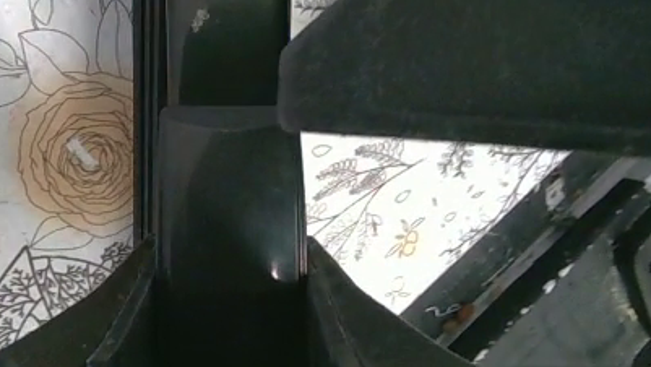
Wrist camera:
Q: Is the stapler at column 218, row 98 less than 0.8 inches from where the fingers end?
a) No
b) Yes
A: a)
